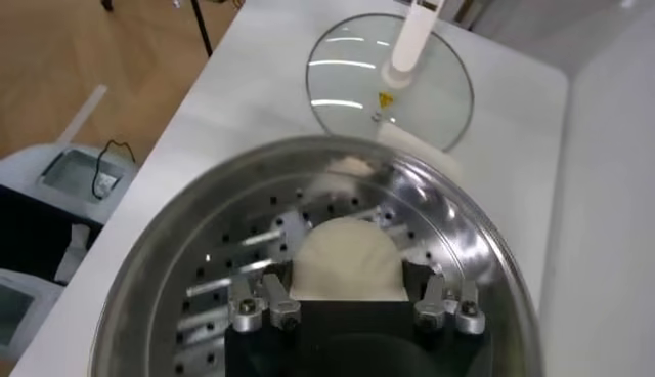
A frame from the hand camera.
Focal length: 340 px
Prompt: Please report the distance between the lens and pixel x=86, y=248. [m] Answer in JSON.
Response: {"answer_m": 0.879}

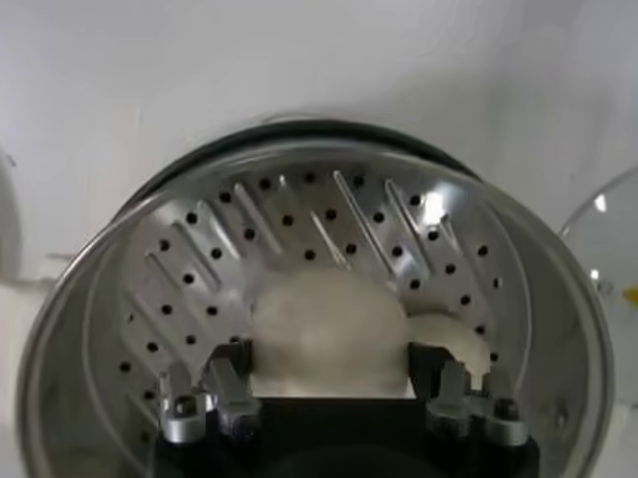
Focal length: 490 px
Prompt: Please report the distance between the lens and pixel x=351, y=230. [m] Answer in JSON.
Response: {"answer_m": 0.281}

